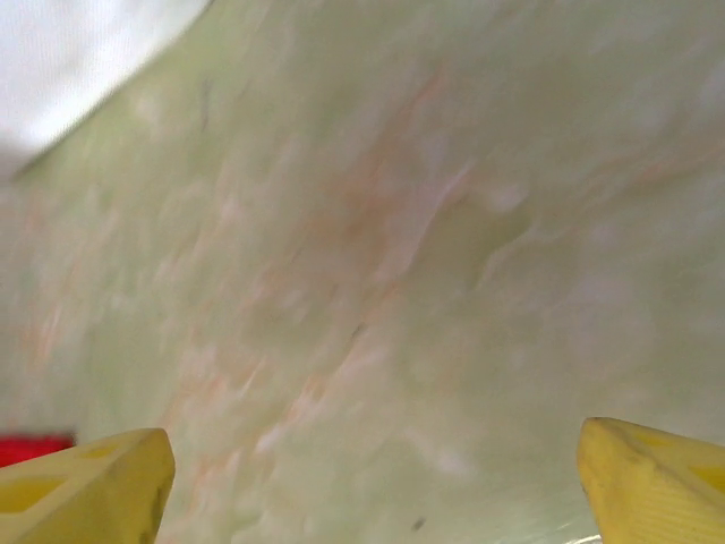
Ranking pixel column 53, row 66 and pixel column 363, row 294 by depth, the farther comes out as pixel column 53, row 66.
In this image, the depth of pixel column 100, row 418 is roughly 22.1 centimetres.
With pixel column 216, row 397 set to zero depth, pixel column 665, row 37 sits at -5.6 centimetres.
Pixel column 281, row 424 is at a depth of 18.0 centimetres.
